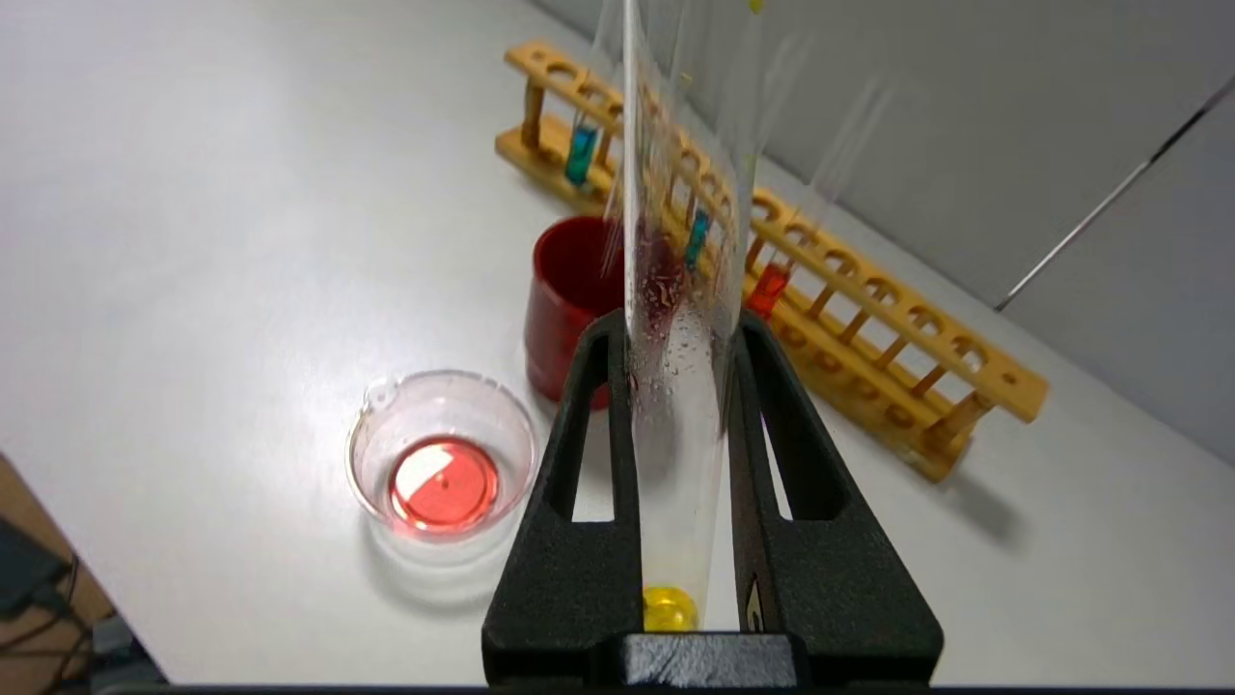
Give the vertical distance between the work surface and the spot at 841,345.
Approximately 0.6 in.
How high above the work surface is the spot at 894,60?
Approximately 5.2 in.
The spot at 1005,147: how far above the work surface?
Approximately 4.7 in.
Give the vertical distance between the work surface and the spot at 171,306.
Approximately 0.0 in.
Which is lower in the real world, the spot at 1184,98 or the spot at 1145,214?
The spot at 1145,214.
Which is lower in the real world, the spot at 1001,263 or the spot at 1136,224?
The spot at 1001,263.
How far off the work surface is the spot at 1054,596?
Approximately 0.0 in.
